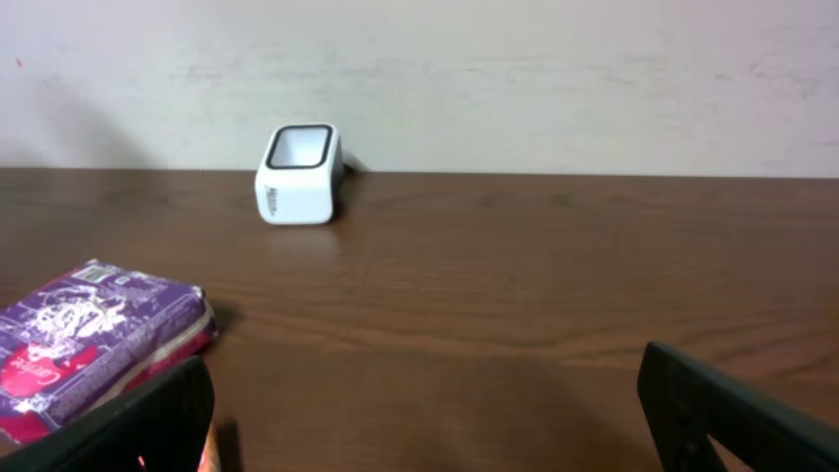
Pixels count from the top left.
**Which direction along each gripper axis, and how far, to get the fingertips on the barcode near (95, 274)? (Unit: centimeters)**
left 25.4 centimeters, down 9.6 centimeters and forward 21.5 centimeters

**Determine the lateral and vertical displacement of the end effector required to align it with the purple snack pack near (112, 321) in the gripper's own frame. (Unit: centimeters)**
left 20.3 centimeters and down 9.8 centimeters

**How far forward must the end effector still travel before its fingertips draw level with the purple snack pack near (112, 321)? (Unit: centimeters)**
roughly 15.7 centimeters

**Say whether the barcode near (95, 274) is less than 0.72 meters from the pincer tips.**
yep

